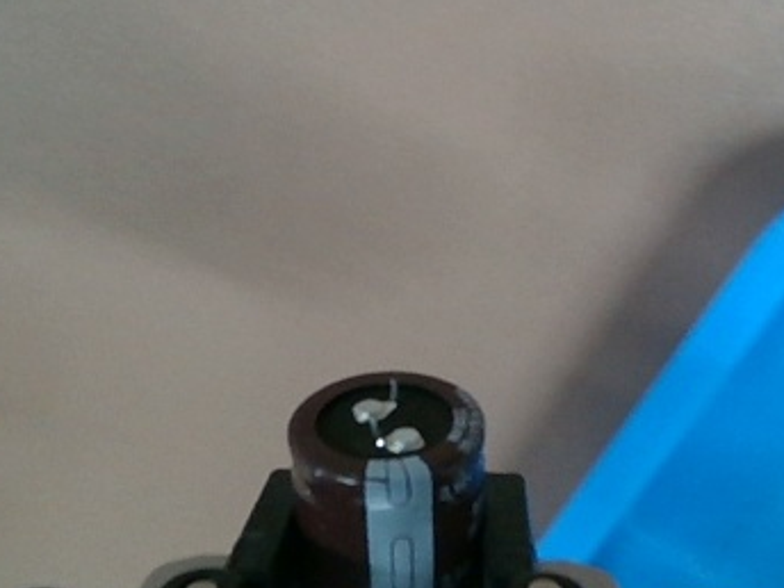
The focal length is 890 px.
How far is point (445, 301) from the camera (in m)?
0.262
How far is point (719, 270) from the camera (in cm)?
24.8
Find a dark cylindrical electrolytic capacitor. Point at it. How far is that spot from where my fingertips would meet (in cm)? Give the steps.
Where the fingertips would meet: at (394, 553), depth ~ 16.4 cm
Dark cylindrical electrolytic capacitor: at (384, 443), depth ~ 13.3 cm
Forward = object depth - fingertip depth = 13.3 - 16.4 = -3.1 cm
Right of the fingertips ~ 0.0 cm
Down from the fingertips ~ -2.8 cm
Straight-line distance = sqrt(forward**2 + right**2 + down**2) = sqrt((-3.1)**2 + 0.0**2 + (-2.8)**2) = 4.2 cm
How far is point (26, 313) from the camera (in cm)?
28.4
